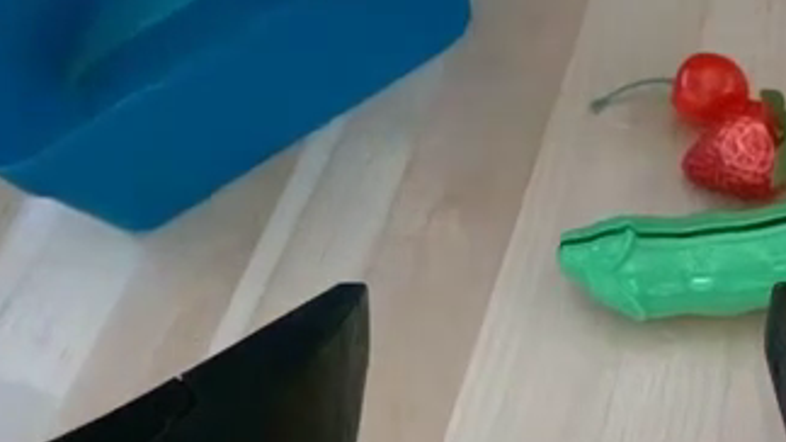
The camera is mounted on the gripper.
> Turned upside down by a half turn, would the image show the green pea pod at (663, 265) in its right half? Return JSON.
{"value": "no"}
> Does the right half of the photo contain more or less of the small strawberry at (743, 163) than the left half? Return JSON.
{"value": "more"}
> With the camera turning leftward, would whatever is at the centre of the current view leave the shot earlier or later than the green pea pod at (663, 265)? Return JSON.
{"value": "later"}
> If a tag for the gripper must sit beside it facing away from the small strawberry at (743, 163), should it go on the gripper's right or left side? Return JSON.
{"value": "left"}
